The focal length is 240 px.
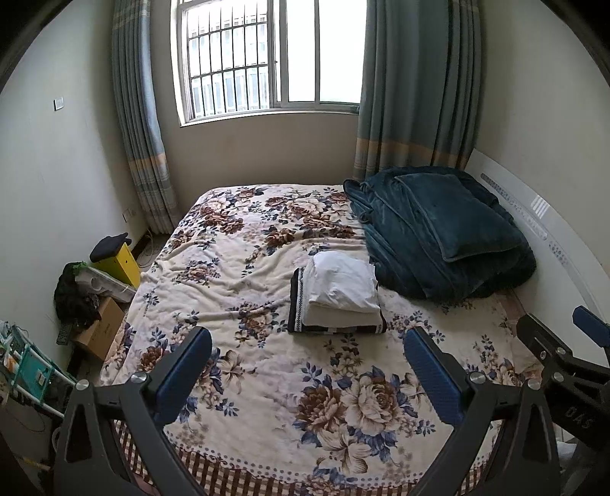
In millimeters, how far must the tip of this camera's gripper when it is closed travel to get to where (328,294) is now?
534

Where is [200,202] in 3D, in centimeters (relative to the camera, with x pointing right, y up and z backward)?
(-64.6, 30.1, -125.2)

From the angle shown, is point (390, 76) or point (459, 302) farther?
point (390, 76)

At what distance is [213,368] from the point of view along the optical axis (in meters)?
0.574

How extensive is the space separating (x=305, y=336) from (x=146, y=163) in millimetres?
1483

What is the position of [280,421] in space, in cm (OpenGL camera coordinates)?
(-7.7, -43.1, -49.0)

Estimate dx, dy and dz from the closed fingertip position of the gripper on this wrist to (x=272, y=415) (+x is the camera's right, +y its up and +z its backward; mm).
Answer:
(-99, -385, -367)

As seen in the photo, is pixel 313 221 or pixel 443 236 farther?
pixel 313 221

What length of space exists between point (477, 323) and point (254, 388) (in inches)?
31.22

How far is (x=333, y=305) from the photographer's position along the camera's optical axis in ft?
2.128

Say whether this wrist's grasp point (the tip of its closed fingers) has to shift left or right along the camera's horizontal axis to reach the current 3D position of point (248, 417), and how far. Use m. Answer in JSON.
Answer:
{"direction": "left", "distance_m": 0.159}

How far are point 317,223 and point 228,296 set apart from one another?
532 mm

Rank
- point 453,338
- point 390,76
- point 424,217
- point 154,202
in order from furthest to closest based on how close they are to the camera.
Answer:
point 154,202
point 390,76
point 424,217
point 453,338

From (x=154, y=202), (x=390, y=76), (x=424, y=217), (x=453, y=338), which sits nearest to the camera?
(x=453, y=338)

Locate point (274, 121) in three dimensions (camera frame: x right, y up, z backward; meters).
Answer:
(-0.224, 0.826, -1.296)

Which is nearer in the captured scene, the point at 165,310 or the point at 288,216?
the point at 165,310

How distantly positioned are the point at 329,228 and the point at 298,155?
66.8 centimetres

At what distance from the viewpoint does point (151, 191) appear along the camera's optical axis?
4.481 feet

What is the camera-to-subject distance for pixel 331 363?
633 mm

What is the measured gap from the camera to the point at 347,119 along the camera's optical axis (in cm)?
127.3

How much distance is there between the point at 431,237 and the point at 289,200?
0.742m

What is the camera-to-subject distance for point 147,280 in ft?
2.625

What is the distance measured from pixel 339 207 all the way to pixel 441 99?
98.9 centimetres

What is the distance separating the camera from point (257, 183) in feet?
5.135

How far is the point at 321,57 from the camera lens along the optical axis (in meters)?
1.132

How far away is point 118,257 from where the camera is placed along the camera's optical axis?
1.095 metres

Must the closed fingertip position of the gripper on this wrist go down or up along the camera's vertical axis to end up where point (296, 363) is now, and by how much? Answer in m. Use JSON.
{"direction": "down", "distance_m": 0.282}
